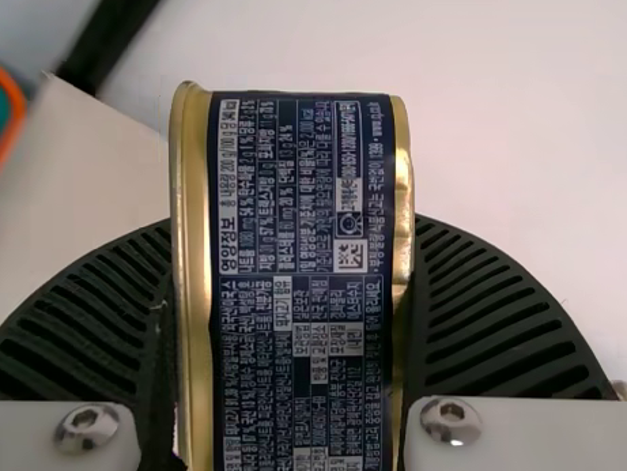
* **farther target (the point at column 38, row 232, the point at column 123, row 128):** The point at column 123, row 128
* **the can near column 301, row 200 distance from lens:** 102 mm
* **the point at column 230, row 404 camera depth:** 106 mm
* **estimated depth of the point at column 439, row 297:** 100 mm
* **farther target (the point at column 614, row 94, the point at column 420, row 153):** The point at column 420, row 153
* **range to the point at column 484, row 109:** 520 mm
